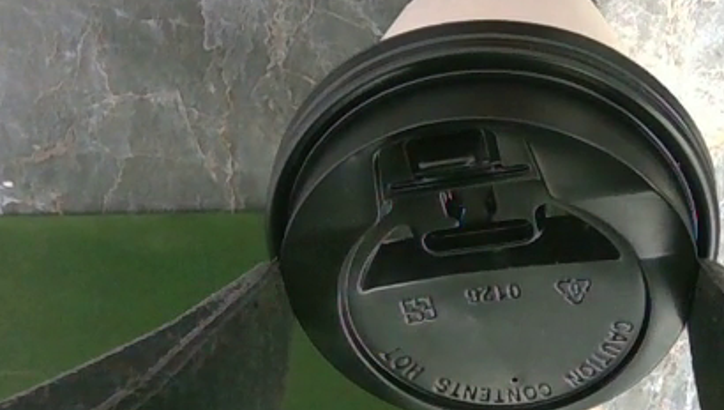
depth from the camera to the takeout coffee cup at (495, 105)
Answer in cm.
11.9 cm.
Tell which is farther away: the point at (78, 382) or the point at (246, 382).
The point at (246, 382).
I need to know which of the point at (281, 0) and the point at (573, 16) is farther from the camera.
The point at (281, 0).
